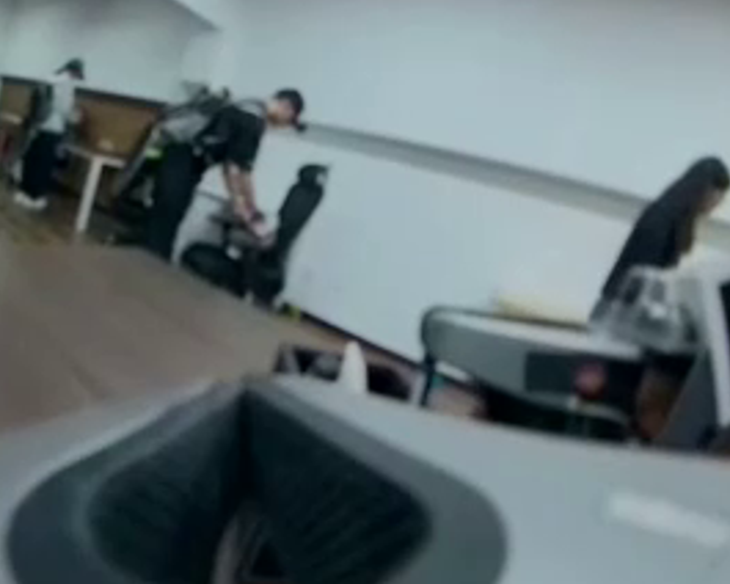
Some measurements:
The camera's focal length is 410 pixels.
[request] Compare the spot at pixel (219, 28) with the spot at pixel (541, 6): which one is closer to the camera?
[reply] the spot at pixel (541, 6)
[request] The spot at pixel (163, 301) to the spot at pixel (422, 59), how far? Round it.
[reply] 9 ft
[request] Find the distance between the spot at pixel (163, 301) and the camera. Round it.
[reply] 2 ft
